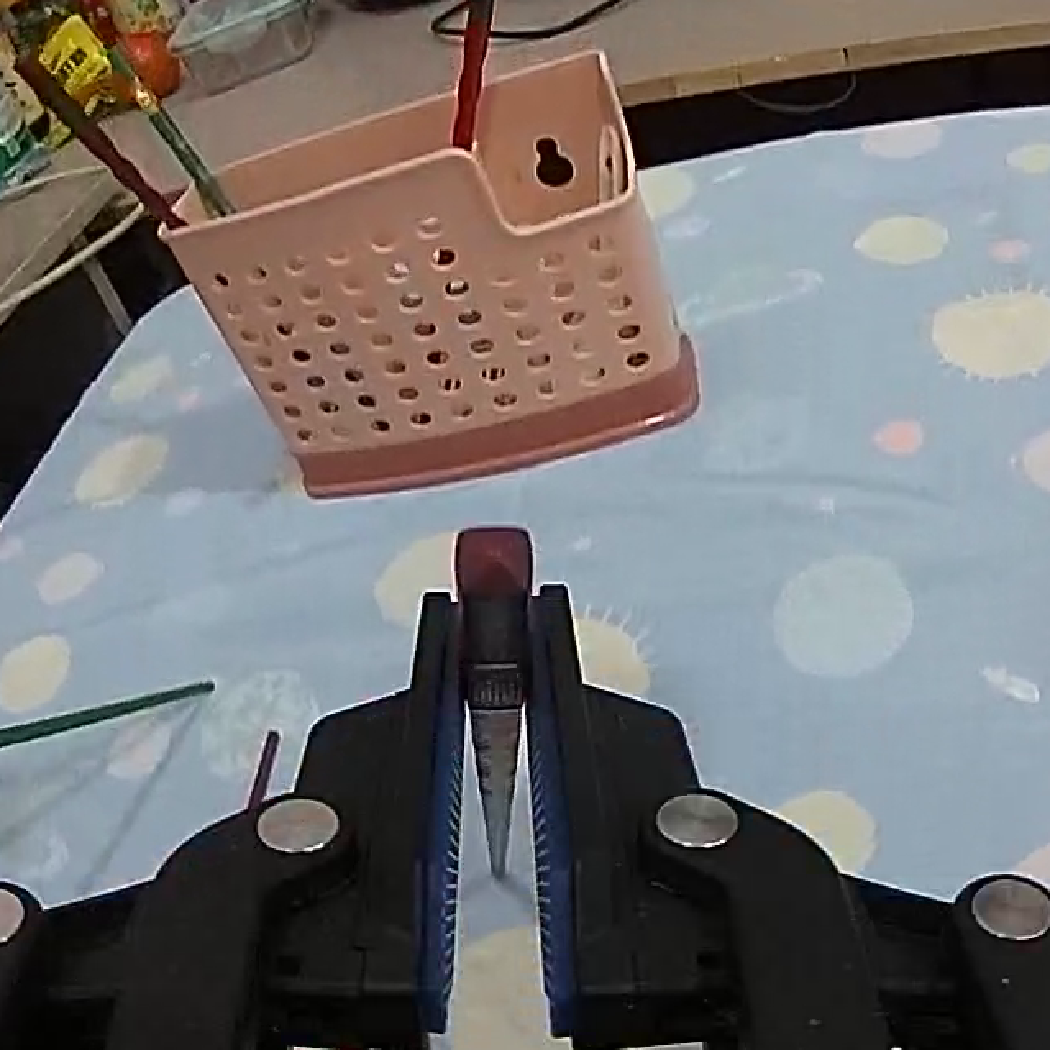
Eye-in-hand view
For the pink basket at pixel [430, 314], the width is 18.1 cm.
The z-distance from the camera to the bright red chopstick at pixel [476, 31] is 36.9 cm.
